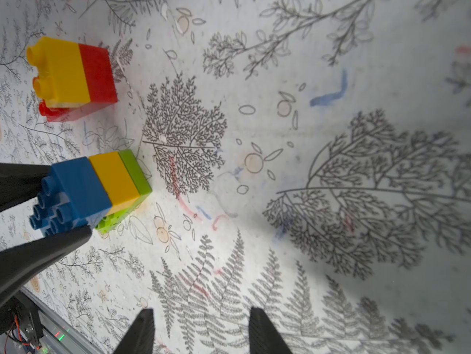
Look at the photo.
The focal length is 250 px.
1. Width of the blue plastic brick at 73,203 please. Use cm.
Approximately 4.2 cm
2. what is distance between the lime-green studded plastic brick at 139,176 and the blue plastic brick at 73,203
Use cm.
Approximately 4.4 cm
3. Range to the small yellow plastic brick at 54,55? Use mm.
Approximately 132 mm
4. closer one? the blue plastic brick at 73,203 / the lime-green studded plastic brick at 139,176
The blue plastic brick
